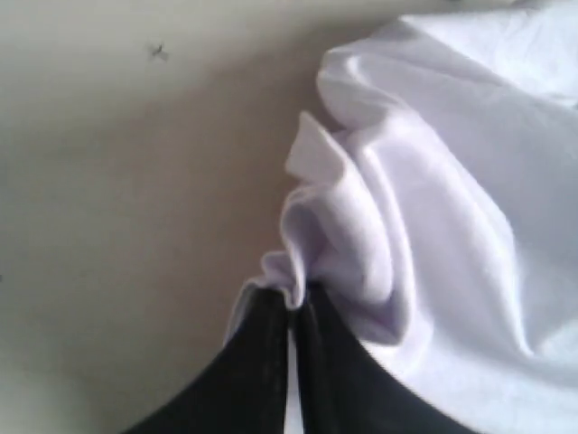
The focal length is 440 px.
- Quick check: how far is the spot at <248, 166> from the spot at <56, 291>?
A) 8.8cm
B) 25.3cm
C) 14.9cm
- A)
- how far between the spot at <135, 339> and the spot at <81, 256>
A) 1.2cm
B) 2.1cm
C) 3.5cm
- C)
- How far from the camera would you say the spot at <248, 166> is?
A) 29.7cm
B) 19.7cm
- B)
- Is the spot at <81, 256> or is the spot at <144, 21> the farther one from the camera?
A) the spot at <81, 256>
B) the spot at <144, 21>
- B)
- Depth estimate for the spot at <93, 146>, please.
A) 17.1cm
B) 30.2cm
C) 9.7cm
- A)
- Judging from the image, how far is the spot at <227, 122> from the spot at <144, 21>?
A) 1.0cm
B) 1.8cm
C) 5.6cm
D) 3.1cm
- C)
